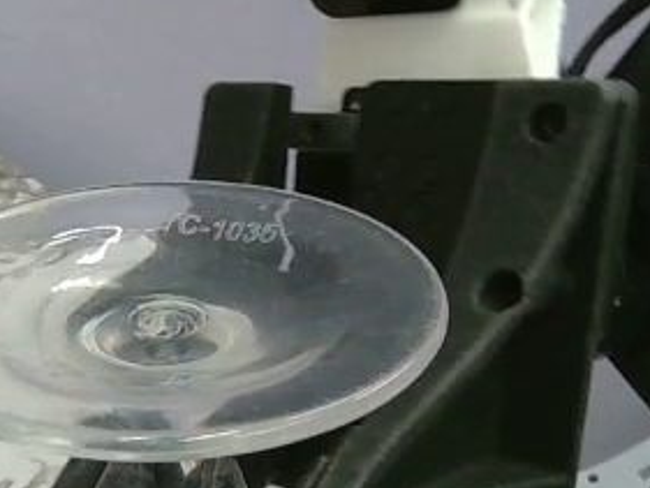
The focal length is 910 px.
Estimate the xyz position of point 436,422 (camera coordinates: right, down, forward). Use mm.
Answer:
(19, 31, 160)

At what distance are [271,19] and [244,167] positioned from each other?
0.528m

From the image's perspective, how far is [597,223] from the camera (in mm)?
173

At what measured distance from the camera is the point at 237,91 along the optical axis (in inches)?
8.46

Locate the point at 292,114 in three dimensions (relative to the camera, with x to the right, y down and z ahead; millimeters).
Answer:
(-8, -29, 214)

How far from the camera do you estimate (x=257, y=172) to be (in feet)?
0.674

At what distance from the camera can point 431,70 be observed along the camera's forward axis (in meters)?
0.217

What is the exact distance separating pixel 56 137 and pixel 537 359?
2.220 ft

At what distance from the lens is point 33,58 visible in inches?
30.12

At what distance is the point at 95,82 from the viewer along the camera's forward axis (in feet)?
2.493

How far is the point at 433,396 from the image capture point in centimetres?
15.5

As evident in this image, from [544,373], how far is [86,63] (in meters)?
0.651

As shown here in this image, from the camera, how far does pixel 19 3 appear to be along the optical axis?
0.750m

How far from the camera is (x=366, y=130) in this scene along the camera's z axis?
0.202m

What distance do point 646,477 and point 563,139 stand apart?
1.184ft

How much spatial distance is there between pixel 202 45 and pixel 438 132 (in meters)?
0.571

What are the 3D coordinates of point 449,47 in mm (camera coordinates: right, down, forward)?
(27, -43, 213)
